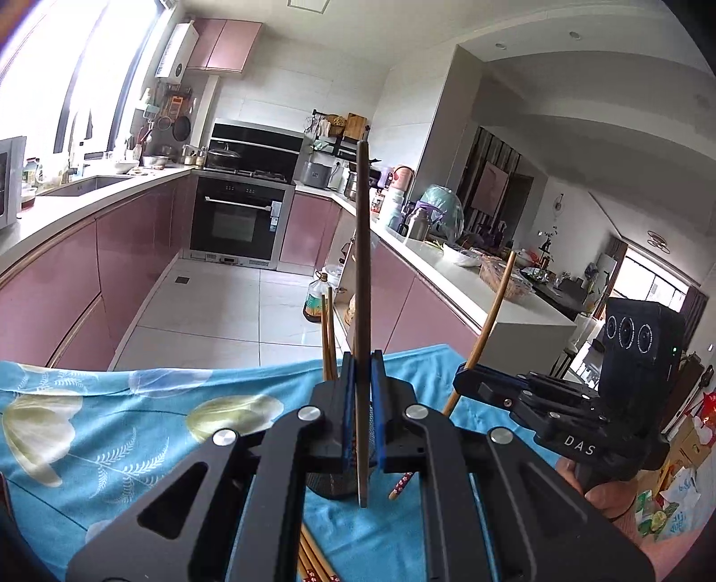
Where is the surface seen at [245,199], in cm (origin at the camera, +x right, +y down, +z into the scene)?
(-92.3, -72.2, 200.2)

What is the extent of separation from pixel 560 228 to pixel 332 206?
4088mm

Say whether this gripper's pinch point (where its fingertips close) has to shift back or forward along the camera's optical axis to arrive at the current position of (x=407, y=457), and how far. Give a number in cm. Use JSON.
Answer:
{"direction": "back", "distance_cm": 6.6}

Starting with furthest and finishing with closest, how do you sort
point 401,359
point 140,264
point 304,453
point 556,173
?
1. point 556,173
2. point 140,264
3. point 401,359
4. point 304,453

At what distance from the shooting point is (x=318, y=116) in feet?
7.477

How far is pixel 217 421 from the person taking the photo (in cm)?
27.7

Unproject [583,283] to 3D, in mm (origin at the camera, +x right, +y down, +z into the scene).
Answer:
(3850, -104, 3605)

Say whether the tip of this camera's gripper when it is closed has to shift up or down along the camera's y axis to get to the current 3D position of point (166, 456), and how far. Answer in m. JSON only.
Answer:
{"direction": "down", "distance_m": 0.149}

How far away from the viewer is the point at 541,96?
1.628 m

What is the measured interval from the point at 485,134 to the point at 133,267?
12.955 ft

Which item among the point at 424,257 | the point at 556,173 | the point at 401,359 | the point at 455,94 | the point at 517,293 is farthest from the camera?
the point at 556,173

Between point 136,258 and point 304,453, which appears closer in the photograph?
point 304,453

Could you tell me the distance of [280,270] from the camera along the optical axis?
7.862ft

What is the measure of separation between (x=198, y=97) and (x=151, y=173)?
1.273 m

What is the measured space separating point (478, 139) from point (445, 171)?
1.987m

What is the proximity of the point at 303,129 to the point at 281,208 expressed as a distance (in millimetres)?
929

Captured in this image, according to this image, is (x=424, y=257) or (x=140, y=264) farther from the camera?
(x=140, y=264)

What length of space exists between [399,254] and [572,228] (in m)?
4.384

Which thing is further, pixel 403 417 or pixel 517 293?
pixel 517 293

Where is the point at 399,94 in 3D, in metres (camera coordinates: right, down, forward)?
(0.343, -1.707, 1.959)

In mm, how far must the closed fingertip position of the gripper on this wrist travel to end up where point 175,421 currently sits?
283

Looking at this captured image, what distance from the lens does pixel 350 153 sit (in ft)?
8.392

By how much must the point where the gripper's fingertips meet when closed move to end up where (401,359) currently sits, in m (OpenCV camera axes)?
(0.081, 0.103, 0.395)

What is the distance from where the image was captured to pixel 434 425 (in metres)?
0.070

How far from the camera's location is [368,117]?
245.3cm

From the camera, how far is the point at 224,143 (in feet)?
6.668

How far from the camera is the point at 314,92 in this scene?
2.172 m
